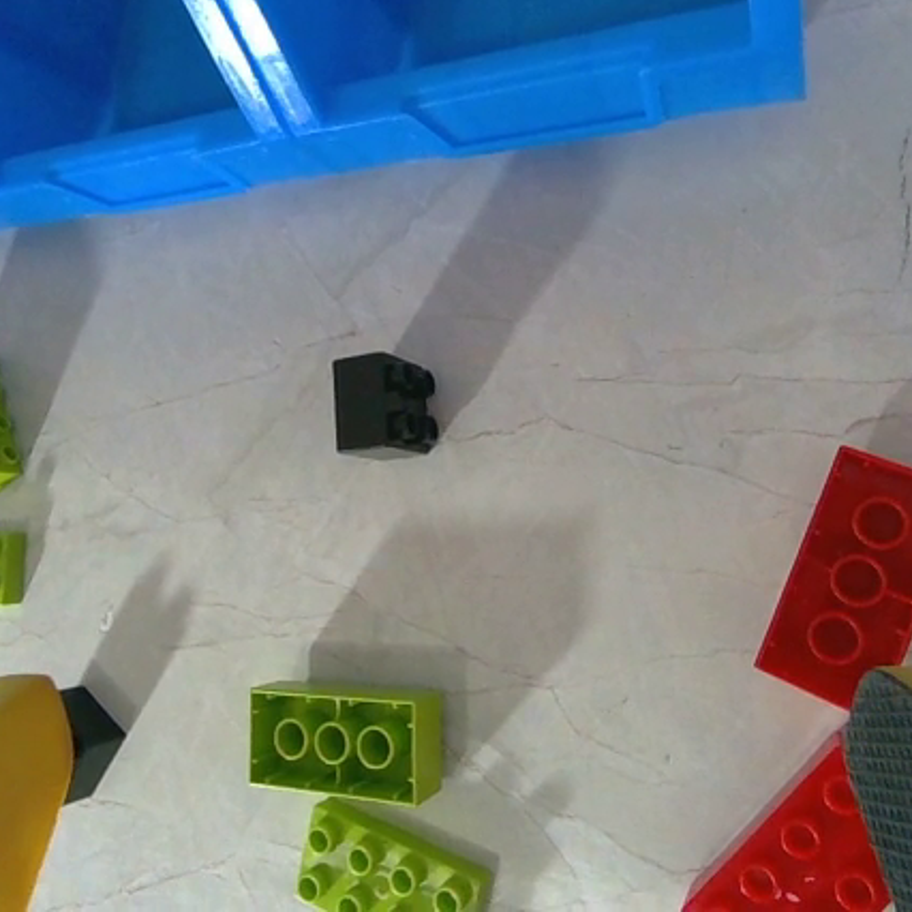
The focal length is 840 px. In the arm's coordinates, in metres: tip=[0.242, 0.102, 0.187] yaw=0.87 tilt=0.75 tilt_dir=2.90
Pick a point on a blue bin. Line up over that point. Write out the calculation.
Blue bin: at (405, 22)
Where the gripper would land: (685, 622)
Offset right in the image: about -0.084 m
Offset up in the image: about 0.214 m
Image right, in the arm's axes = (cos(yaw), sin(yaw)) = (cos(0.87), sin(0.87)) = (0.645, 0.764)
Image up, in the arm's axes = (-sin(yaw), cos(yaw)) = (-0.764, 0.645)
Move = offset right * image right + offset up * image up = -0.084 * (0.645, 0.764) + 0.214 * (-0.764, 0.645) = (-0.218, 0.074) m
Target = tip + move = (0.242, 0.102) + (-0.218, 0.074) = (0.024, 0.176) m
Length of the move = sqrt((-0.218)^2 + 0.074^2) = 0.230 m
Lined up before moving (within 0.02 m)? 0.230 >= 0.02, so no
